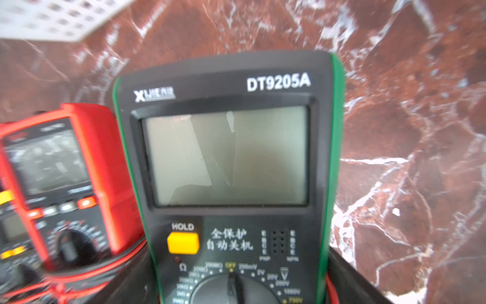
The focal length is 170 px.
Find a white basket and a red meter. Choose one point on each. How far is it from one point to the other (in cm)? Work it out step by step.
White basket: at (78, 22), depth ≈ 13.4 cm
Red meter: at (64, 171), depth ≈ 12.7 cm
Offset in the image plane ≈ 10.9 cm
Depth offset = 13.4 − 12.7 = 0.7 cm
Distance = √(offset in the image plane² + depth offset²) = √(10.9² + 0.7²) = 10.9 cm
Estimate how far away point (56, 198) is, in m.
0.131
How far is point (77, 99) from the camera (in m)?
0.166
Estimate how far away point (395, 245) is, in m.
0.166
